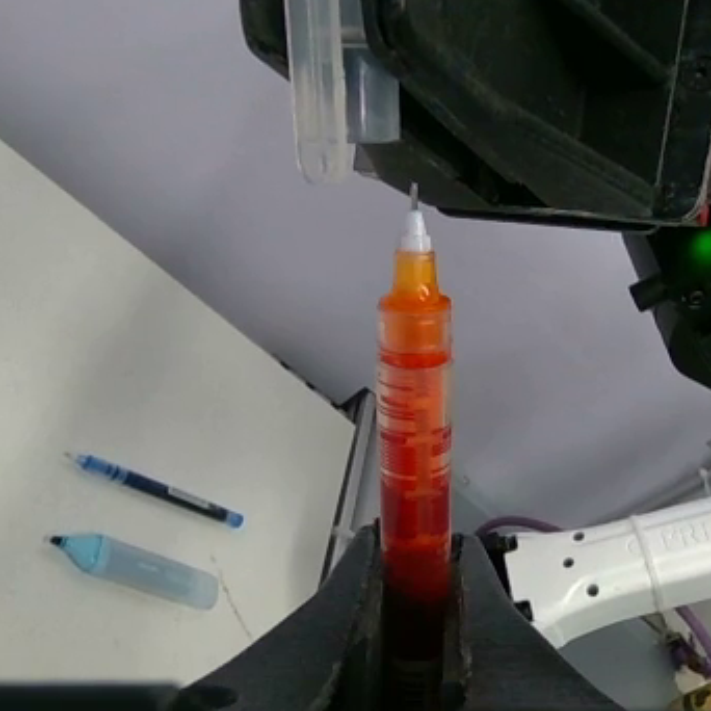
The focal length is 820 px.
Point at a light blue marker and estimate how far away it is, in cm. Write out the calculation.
Location: (100, 556)
Endpoints: (48, 539), (216, 595)
Apparent size = √((216 - 48)² + (595 - 539)²) = 177 px
Physical size ≈ 10.5 cm
Distance from the camera = focal length × physical size / apparent size = 820 × 10.5 / 177 = 48.6 cm
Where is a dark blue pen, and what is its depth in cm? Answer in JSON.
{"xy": [96, 466], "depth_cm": 48.9}
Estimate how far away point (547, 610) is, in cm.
46.3
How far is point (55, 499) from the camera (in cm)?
46.1
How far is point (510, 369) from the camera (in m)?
0.74
